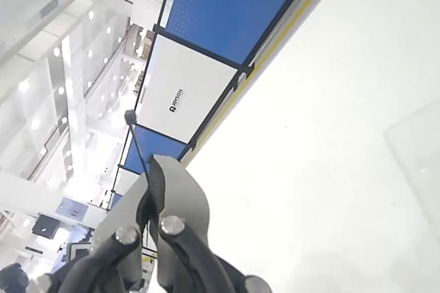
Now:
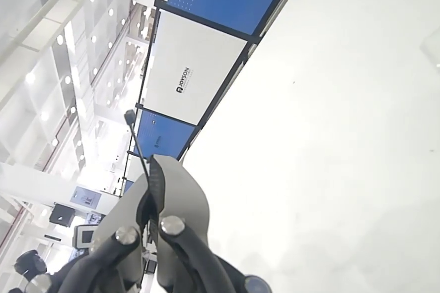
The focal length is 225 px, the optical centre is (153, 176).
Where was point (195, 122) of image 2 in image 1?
[186, 141]
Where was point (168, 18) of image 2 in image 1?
[163, 42]
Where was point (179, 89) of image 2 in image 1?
[172, 109]
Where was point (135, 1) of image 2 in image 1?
[132, 22]
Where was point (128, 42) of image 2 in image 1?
[123, 59]
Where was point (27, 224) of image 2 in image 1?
[6, 235]
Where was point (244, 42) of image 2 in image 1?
[234, 70]
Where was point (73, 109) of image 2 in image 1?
[64, 120]
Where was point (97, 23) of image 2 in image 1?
[94, 39]
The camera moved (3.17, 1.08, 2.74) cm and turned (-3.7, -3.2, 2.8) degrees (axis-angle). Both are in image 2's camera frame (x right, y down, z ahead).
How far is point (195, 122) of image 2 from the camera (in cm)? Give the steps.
Same point in image 1: (186, 141)
Lens distortion: small
Without the rotation = (186, 141) rotated by (3.7, 3.2, -2.8) degrees = (197, 124)
Parallax in x = 197 - 195 = 2 px, too small to triangulate
Depth by eye: about 344.5 cm
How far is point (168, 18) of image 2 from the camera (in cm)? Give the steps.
Same point in image 1: (163, 42)
Lens distortion: small
Without the rotation = (163, 42) rotated by (3.7, 3.2, -2.8) degrees = (169, 20)
Parallax in y = 20 - 18 = 2 px, too small to triangulate
Depth by eye: about 227.1 cm
